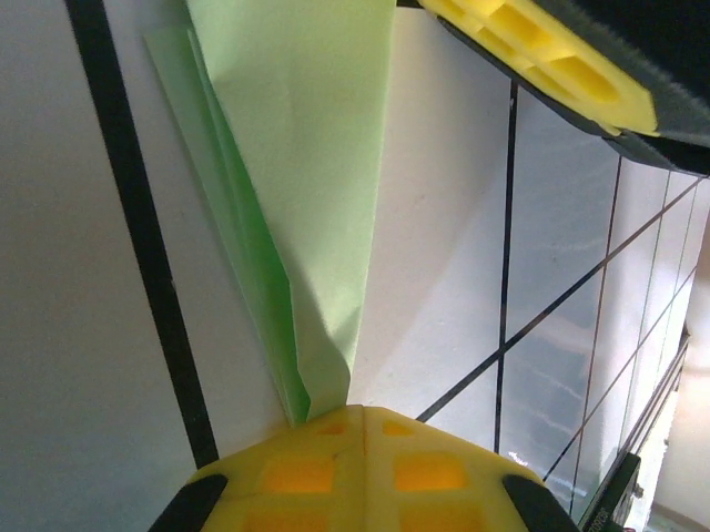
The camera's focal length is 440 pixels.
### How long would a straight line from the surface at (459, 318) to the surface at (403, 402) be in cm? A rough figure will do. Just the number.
3

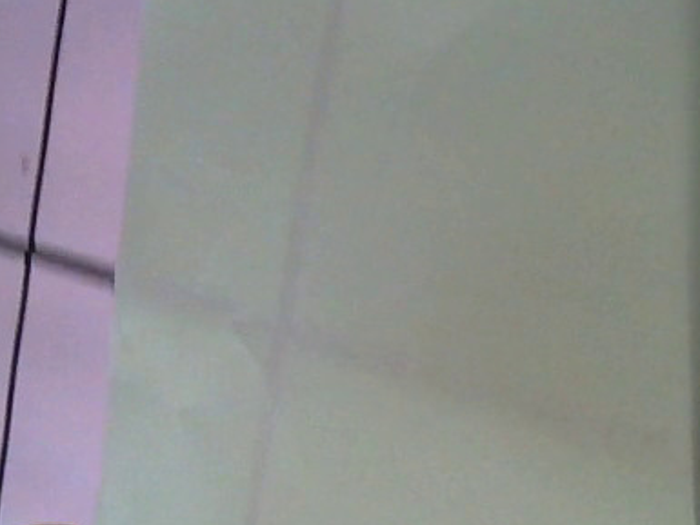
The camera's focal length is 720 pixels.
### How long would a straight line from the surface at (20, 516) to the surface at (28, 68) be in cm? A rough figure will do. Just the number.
13

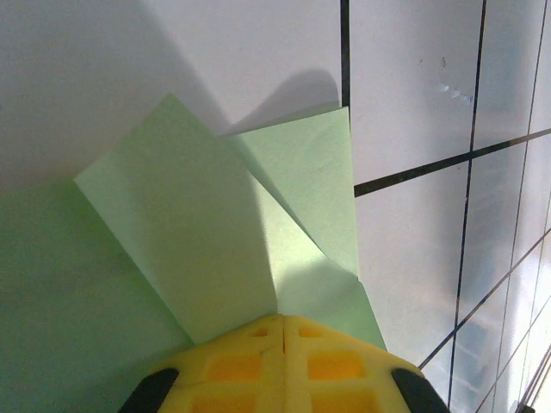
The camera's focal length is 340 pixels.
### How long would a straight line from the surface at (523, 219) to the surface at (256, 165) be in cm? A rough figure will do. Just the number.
26

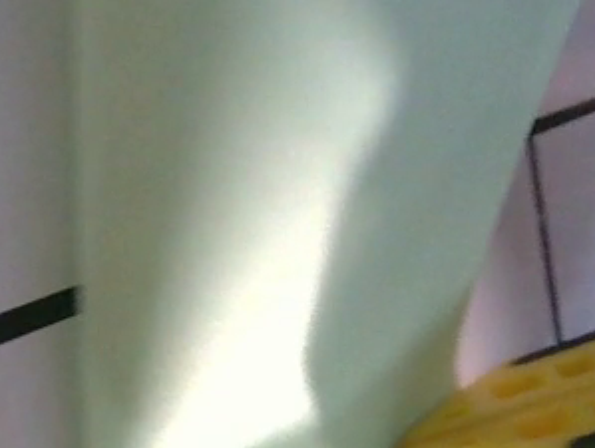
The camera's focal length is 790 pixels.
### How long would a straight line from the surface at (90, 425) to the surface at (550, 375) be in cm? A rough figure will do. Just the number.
10

